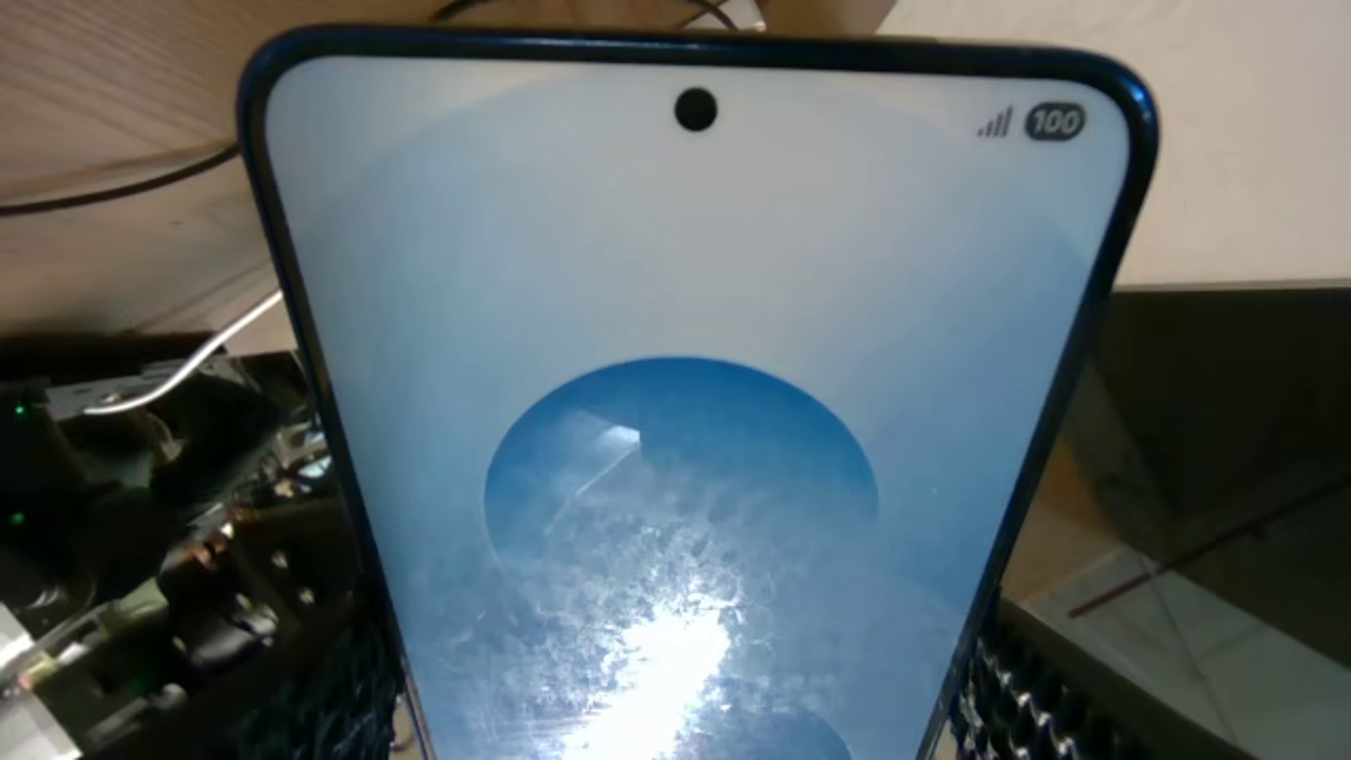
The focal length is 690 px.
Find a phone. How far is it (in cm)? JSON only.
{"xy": [697, 271], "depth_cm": 6.4}
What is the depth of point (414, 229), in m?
0.063
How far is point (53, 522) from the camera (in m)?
0.382
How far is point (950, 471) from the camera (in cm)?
7.3
